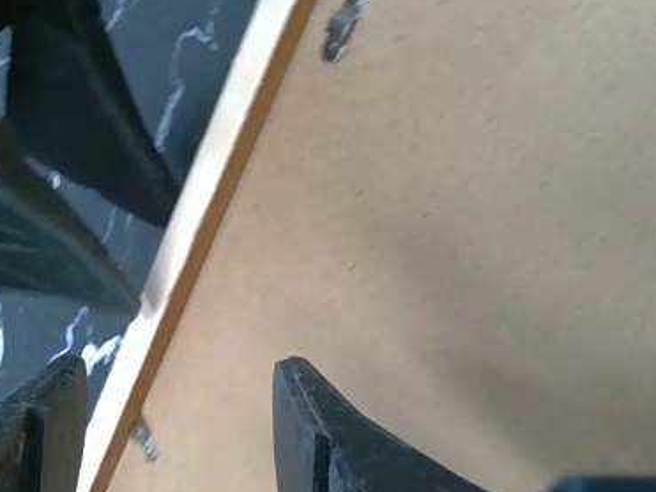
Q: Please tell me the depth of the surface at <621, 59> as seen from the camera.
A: 17.8 centimetres.
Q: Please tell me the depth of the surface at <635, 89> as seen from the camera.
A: 17.6 centimetres.
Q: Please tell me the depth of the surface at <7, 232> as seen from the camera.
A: 22.4 centimetres.
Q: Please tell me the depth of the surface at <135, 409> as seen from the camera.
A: 27.9 centimetres.
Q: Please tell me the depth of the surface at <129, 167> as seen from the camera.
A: 26.6 centimetres.
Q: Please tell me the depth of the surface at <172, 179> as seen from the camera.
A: 27.3 centimetres.
